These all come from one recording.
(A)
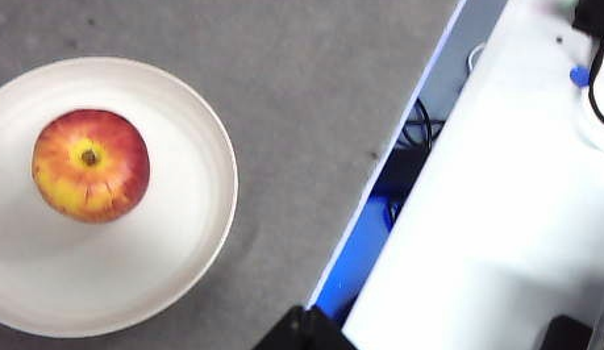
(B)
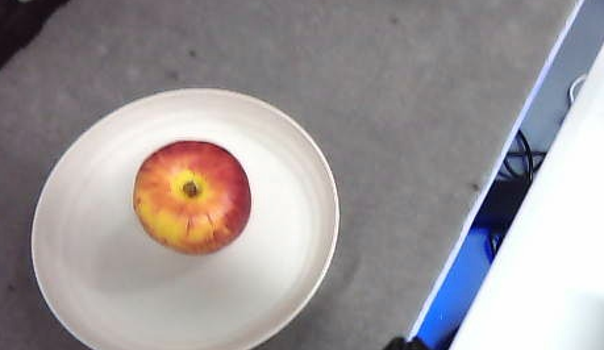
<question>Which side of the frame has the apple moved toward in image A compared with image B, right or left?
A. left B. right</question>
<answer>A.</answer>
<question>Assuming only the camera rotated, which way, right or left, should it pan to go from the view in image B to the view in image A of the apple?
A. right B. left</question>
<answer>A.</answer>
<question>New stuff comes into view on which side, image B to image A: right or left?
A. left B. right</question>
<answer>B.</answer>
